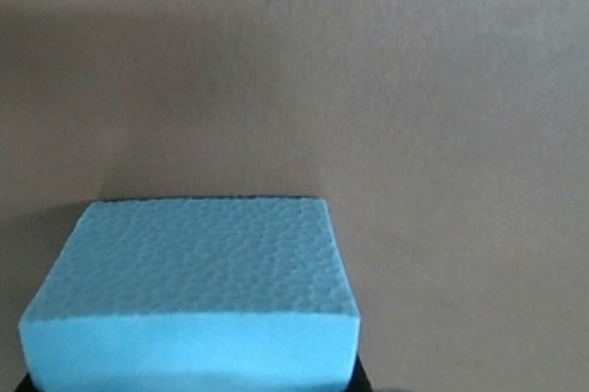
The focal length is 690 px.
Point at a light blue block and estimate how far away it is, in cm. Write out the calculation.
Position in the image: (191, 329)
Endpoints: (27, 361), (353, 361)
Size in pixels = 353 − 27 = 326 px
True size ≈ 5.5 cm
Distance = focal length × true size / size in pixels = 690 × 5.5 / 326 = 11.6 cm
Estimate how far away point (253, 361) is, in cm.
11.4
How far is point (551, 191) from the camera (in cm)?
17.5
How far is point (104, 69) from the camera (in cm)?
16.8
